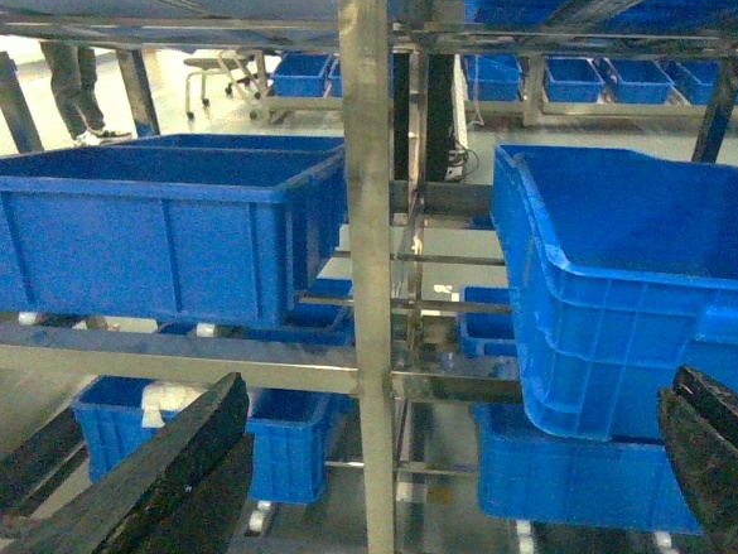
**how much further does the gripper need to advance to be level with the blue box at (657, 289)
Report lengths in cm. No need to be exact. Answer in JSON.**
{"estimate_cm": 24}

**What is the lateral distance, with direction, from the gripper tips to the blue box at (657, 289)? Report lengths in cm. No need to be exact. Answer in JSON. Count right as positive.**
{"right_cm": 17}

